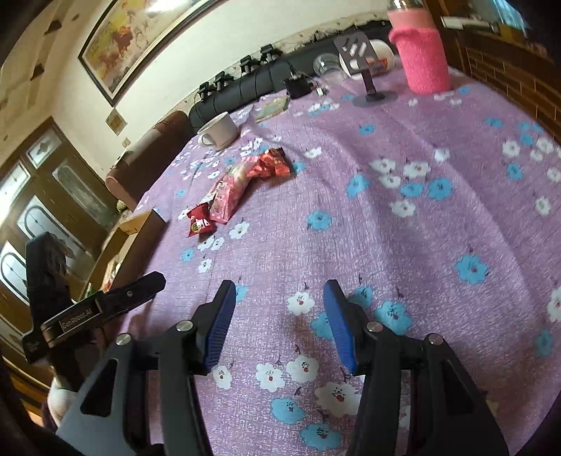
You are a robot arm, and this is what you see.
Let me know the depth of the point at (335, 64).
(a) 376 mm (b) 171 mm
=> a
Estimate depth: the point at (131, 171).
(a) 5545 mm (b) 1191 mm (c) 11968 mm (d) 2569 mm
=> b
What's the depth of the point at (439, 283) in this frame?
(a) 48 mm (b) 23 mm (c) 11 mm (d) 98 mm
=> d
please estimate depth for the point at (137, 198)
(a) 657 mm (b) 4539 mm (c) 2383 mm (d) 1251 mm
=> d
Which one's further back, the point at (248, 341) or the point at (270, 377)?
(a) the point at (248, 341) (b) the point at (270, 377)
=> a
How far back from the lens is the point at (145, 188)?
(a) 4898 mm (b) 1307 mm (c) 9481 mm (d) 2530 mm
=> b
